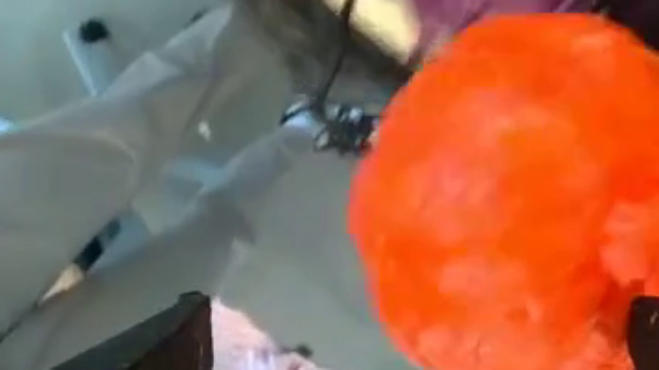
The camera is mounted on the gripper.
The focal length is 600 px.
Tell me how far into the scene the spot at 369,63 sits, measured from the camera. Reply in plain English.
The camera is 28 cm from the spot at 369,63.
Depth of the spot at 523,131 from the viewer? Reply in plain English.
Estimated at 10 cm.
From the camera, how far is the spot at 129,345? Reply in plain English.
Its depth is about 8 cm.
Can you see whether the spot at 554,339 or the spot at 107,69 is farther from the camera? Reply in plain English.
The spot at 107,69 is the farther one.
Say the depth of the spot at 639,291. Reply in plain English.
Roughly 11 cm.
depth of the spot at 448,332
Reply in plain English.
11 cm from the camera.
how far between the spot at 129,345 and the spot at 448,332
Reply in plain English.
I get 6 cm.
